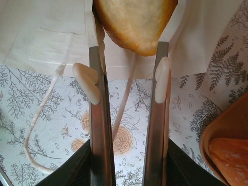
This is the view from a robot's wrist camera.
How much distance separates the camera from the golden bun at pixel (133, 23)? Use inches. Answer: 4.3 inches.
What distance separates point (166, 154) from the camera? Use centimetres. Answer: 7.7 centimetres.
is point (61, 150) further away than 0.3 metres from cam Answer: No.
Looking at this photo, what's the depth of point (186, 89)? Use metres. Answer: 0.198 metres.
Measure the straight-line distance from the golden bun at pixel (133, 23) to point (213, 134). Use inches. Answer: 6.3 inches.
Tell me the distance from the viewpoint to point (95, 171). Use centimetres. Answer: 7.5 centimetres.
